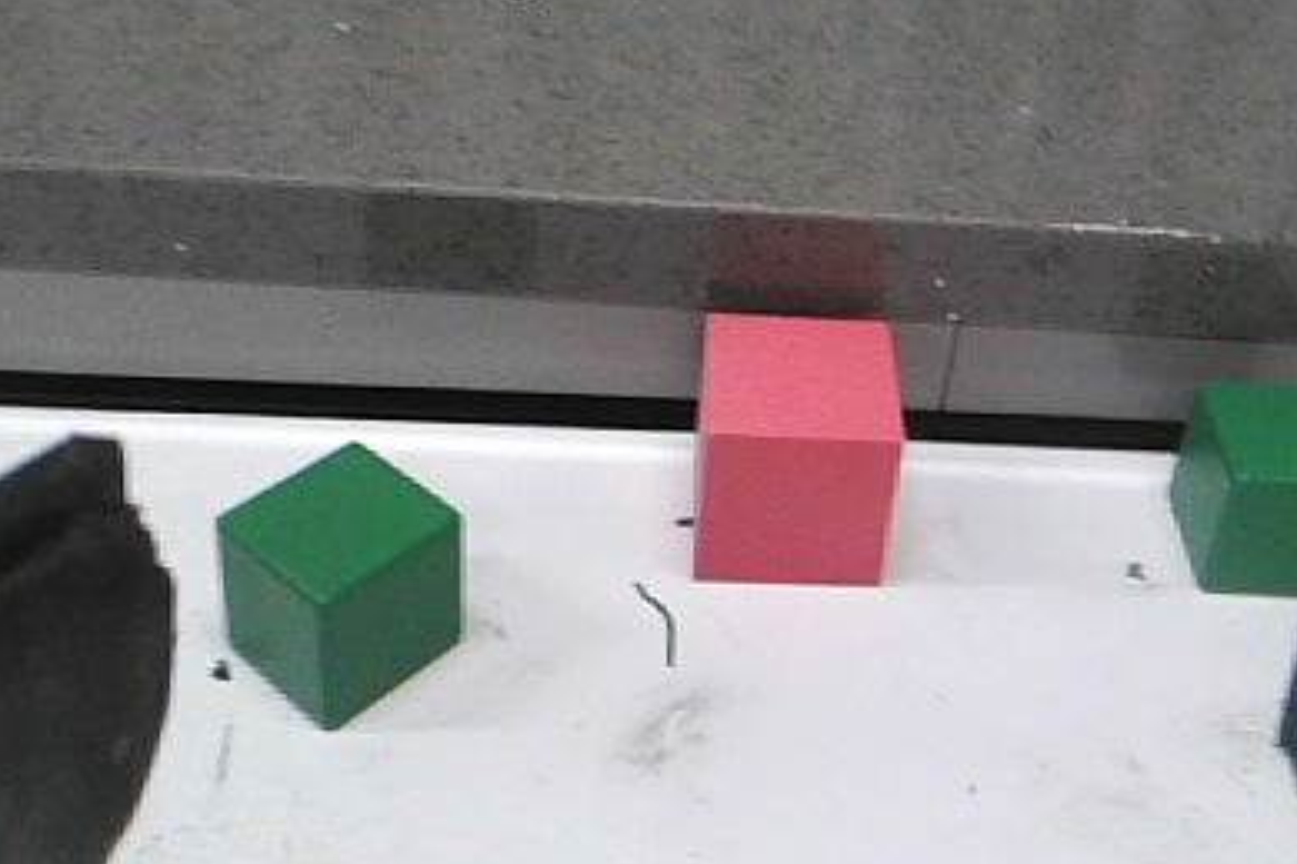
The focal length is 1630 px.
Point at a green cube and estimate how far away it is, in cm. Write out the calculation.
Position in the image: (341, 565)
Edge pixels: (238, 650), (445, 504)
Size in the image = √((445 - 238)² + (650 - 504)²) = 253 px
Actual size ≈ 7.1 cm
Distance from the camera = focal length · actual size / size in the image = 1630 · 7.1 / 253 = 45.7 cm
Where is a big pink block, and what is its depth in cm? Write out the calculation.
Position in the image: (801, 391)
Edge pixels: (793, 583), (806, 320)
Size in the image = √((806 - 793)² + (583 - 320)²) = 263 px
Actual size ≈ 8.2 cm
Distance from the camera = focal length · actual size / size in the image = 1630 · 8.2 / 263 = 50.8 cm
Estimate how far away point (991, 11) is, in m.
0.658
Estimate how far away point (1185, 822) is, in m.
0.448
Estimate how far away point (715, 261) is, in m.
0.528
